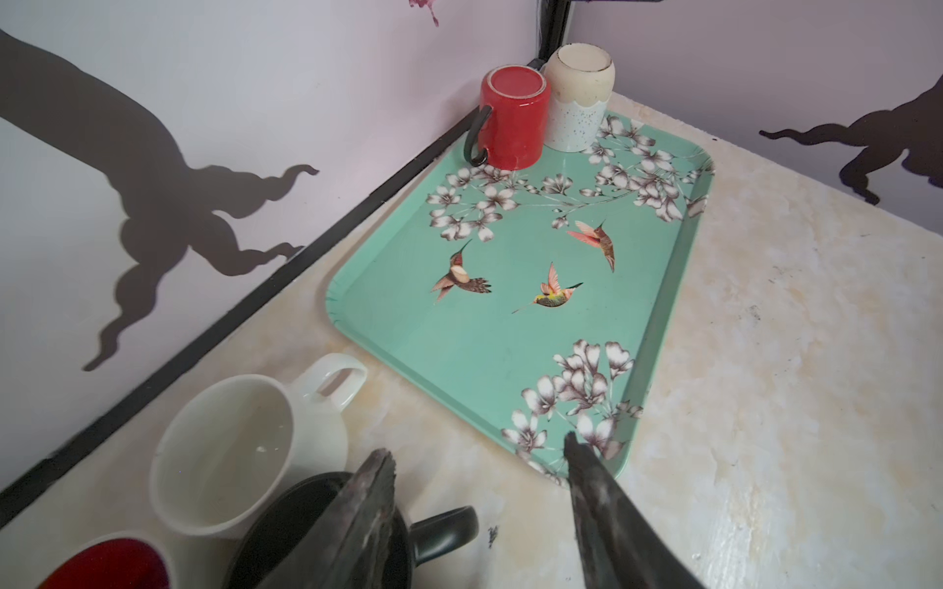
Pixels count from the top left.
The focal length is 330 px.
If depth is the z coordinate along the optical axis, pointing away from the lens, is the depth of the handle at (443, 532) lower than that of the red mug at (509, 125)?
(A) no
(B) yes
(B)

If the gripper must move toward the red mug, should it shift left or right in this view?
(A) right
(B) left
(A)

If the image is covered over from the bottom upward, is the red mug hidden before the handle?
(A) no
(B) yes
(A)

